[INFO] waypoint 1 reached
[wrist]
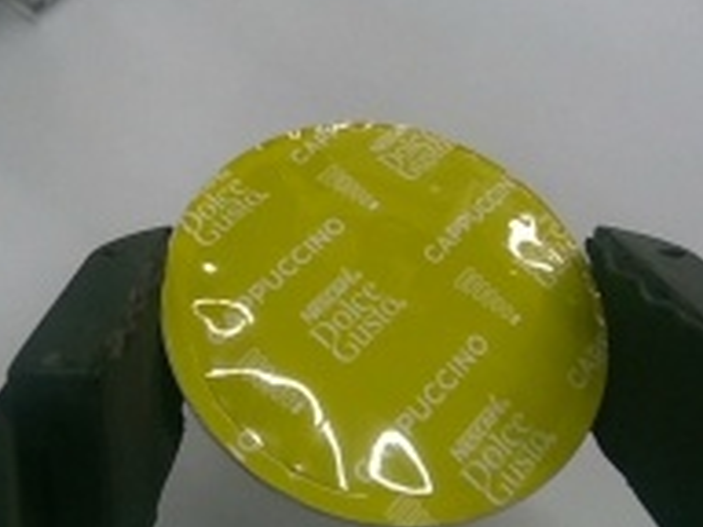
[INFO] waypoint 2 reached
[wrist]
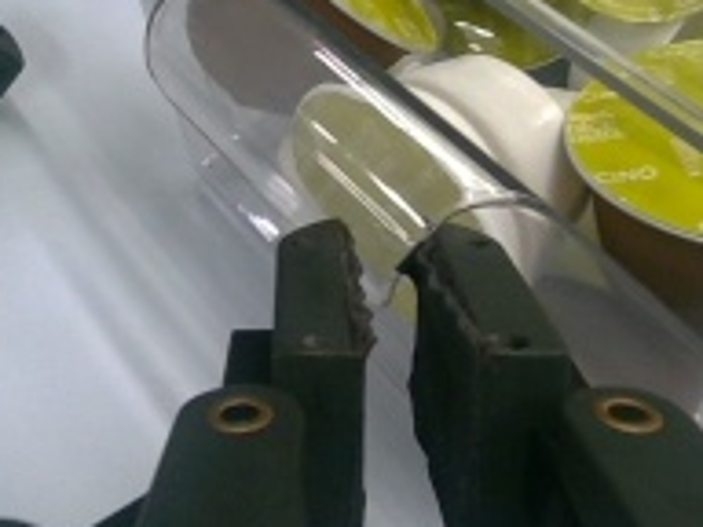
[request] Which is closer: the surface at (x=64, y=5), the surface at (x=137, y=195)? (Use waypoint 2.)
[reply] the surface at (x=137, y=195)
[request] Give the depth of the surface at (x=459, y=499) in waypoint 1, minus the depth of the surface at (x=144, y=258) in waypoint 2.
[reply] -13.6 centimetres
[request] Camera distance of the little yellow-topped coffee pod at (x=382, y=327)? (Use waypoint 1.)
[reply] approximately 8.8 centimetres
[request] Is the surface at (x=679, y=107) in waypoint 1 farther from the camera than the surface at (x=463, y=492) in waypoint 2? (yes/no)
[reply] yes
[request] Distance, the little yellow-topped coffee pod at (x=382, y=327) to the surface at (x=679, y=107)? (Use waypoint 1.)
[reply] approximately 13.4 centimetres
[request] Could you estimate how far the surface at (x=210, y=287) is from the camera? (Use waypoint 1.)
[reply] approximately 8.9 centimetres
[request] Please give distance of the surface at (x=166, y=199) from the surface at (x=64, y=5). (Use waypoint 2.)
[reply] approximately 9.9 centimetres
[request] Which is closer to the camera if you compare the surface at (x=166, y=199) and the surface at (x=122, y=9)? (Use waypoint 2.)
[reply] the surface at (x=166, y=199)
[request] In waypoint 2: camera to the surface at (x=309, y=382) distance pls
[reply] approximately 7.8 centimetres
